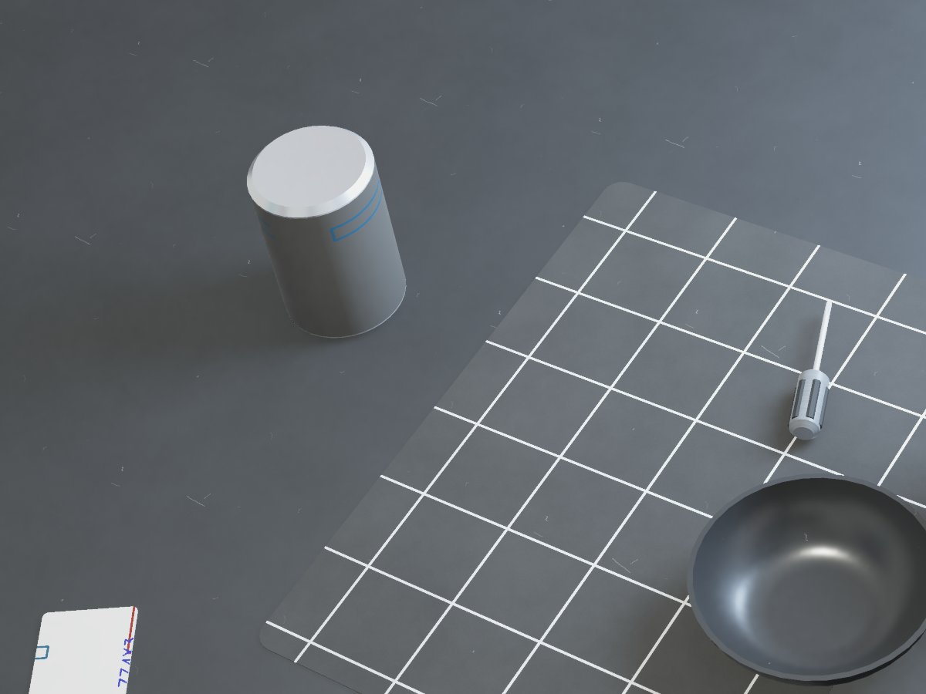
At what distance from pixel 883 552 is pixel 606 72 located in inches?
16.86

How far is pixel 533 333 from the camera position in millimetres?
1423

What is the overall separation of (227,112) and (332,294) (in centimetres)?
23.5

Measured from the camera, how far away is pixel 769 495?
128.0 cm

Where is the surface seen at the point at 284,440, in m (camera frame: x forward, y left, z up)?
(1.400, 0.102, -0.054)

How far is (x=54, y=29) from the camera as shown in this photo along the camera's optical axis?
168.4 cm

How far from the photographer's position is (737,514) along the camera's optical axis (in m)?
1.276

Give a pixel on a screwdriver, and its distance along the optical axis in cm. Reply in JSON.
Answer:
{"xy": [811, 393], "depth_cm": 133.6}

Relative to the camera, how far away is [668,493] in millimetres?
1329

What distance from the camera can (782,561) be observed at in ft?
4.203

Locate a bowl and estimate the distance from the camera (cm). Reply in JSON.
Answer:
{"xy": [812, 579], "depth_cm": 127.1}

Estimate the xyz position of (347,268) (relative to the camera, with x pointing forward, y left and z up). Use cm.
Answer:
(140.0, 6.6, 4.5)

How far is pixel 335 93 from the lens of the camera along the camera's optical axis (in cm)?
159.2

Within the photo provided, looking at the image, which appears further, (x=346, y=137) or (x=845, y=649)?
(x=346, y=137)

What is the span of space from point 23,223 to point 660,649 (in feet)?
1.763

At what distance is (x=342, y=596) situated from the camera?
131.8 cm

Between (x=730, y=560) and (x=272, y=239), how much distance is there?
32.6 cm

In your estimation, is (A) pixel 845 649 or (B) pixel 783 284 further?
(B) pixel 783 284

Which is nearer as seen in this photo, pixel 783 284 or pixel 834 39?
pixel 783 284
